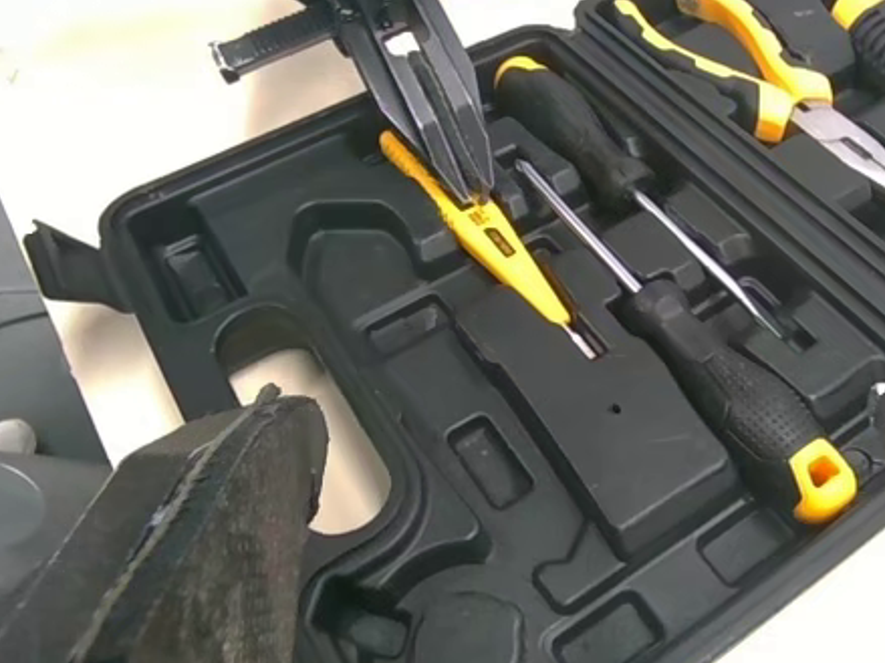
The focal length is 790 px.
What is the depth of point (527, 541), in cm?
21.8
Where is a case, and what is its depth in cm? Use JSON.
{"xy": [569, 551], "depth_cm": 21.5}
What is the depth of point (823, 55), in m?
0.314
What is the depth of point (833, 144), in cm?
28.3
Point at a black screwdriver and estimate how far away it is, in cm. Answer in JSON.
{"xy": [752, 410], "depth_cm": 22.0}
